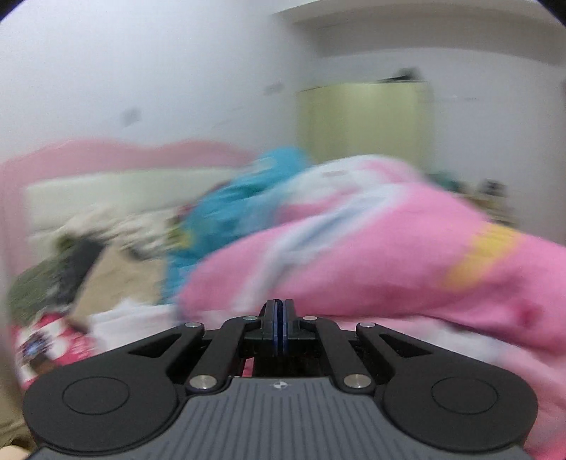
Between point x=289, y=387 and point x=209, y=145, the one lying at greater depth is point x=209, y=145.
The segment joining point x=489, y=133 and point x=289, y=387 has a length of 2.66 m.
Measured point to point, point x=427, y=144 and point x=209, y=145 are 1.90 m apart.
Given point x=266, y=272 and point x=224, y=116, the farther one from the lens is point x=224, y=116.
In this image, the depth of point x=202, y=24 is roughly 1.17 m.
The actual distance between point x=224, y=116 and point x=202, y=24 is close to 0.67 m.
From the viewpoint of this photo, point x=489, y=133 is 1.66 m away.
